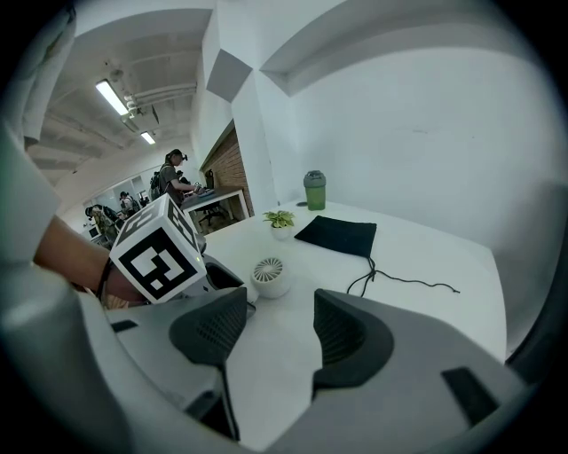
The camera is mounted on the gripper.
What is the depth value of the point at 398,231 (centimeters)?
31 centimetres
am i right that the point at 266,238 is further from camera than the point at 382,281
True or false?
true
Which is the closer of the two, the point at 382,176 or the point at 258,205?
the point at 382,176
